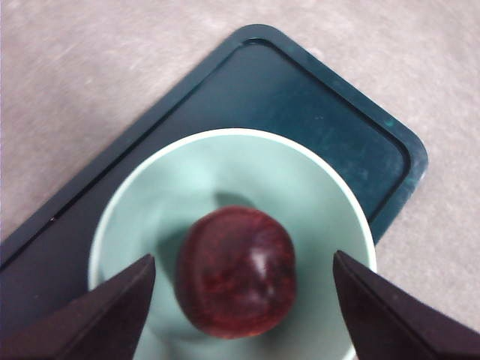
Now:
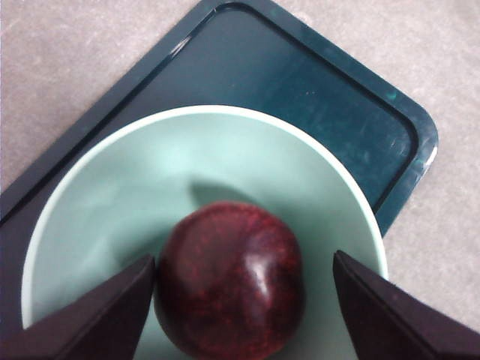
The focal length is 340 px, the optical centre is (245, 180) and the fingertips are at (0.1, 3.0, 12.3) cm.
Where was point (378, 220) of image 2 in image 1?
[373, 228]
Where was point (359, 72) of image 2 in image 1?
[362, 102]
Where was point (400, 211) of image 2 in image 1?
[392, 222]
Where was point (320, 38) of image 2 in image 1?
[329, 71]
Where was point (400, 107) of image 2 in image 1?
[396, 133]
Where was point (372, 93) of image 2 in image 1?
[372, 120]
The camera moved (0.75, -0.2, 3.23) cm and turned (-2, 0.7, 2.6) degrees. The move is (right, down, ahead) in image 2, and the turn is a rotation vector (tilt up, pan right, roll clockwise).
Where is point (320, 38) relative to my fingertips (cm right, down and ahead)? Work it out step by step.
Same point in image 1: (329, 71)
Lens distortion: small
Corrected for the turn = (329, 71) rotated by (2, -0.7, -2.6) degrees = (320, 54)
Disparity in y = 54 - 38 = 16 px
Pixels from centre = 54 - 180 = -126 px
Depth = (focal length * move down - pixels from centre * move ahead) / disparity = (340 * (-0.2) - (-126) * 3.23) / 16 = (-68 - (-406.98)) / 16 = 338.98 / 16 = 21.2 cm
Right of the camera = (x - centre x) * depth / focal length = (320 - 245) * 21.2 / 340 = 4.7 cm
Down from the camera = (y - centre y) * depth / focal length = (38 - 180) * 21.2 / 340 = -8.9 cm
From the fingertips = (right, down, depth) - fingertips = (4.7, -8.9, 21.2) - (0.1, 3.0, 12.3) = (4.6, -11.9, 8.9) cm
Between the fingers? no
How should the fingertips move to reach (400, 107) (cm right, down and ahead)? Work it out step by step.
Same point in image 1: (396, 133)
Lens distortion: small
Corrected for the turn = (396, 133) rotated by (2, -0.7, -2.6) degrees = (389, 114)
Disparity in x = 389 - 400 = -11 px
Pixels from centre = 389 - 245 = 144 px
Depth = (focal length * move right - pixels from centre * move ahead) / disparity = (340 * 0.75 - 144 * 3.23) / (-11) = (255 - 465.12) / (-11) = -210.12 / (-11) = 19.1 cm
Right of the camera = (x - centre x) * depth / focal length = (400 - 245) * 19.1 / 340 = 8.7 cm
Down from the camera = (y - centre y) * depth / focal length = (107 - 180) * 19.1 / 340 = -4.1 cm
From the fingertips = (right, down, depth) - fingertips = (8.7, -4.1, 19.1) - (0.1, 3.0, 12.3) = (8.6, -7.1, 6.8) cm
Between the fingers? no
